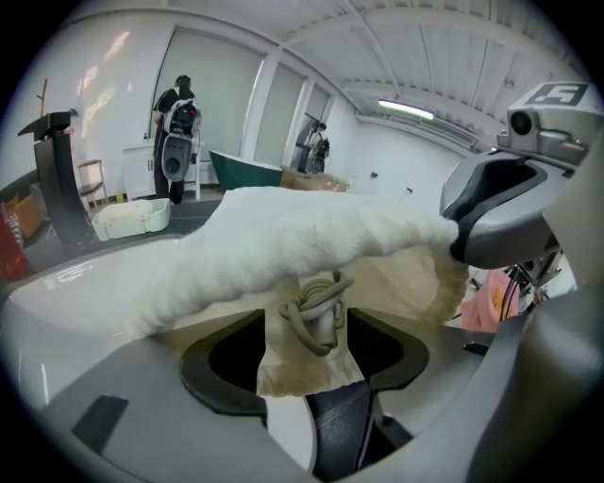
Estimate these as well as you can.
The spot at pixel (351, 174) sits 4.254 meters from the camera.
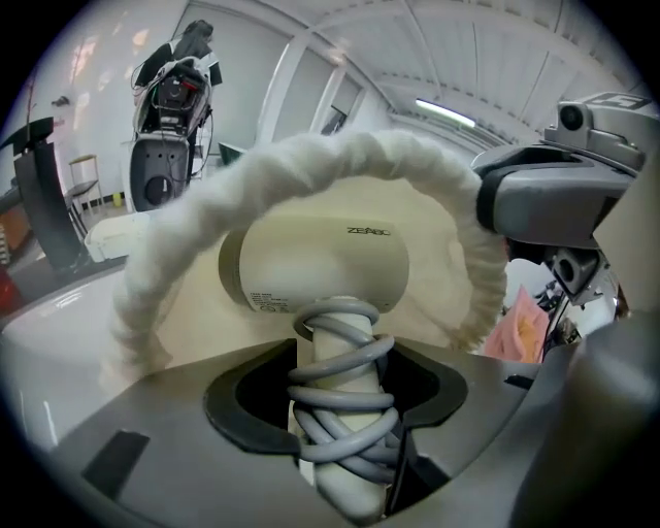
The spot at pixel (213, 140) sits 1.538 meters from the camera.
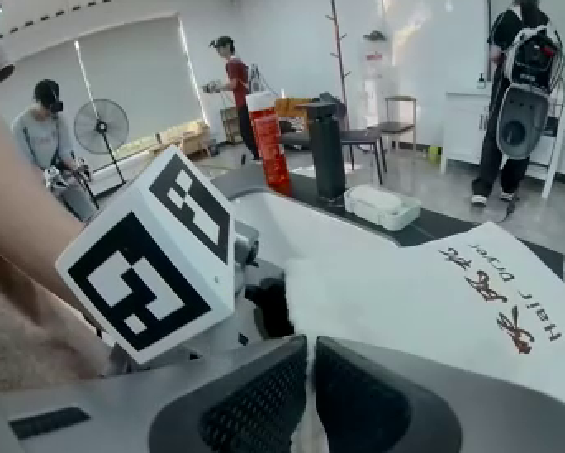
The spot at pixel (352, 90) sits 2.827 meters from the camera.
